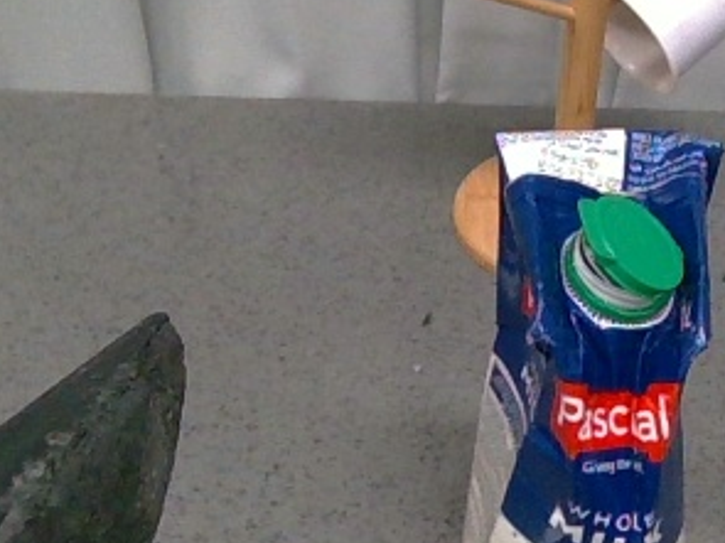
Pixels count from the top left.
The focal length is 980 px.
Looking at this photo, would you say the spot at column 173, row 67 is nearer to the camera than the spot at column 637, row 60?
no
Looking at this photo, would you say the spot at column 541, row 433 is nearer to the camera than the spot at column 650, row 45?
yes
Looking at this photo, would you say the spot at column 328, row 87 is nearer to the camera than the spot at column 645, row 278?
no
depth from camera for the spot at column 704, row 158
26.7 cm
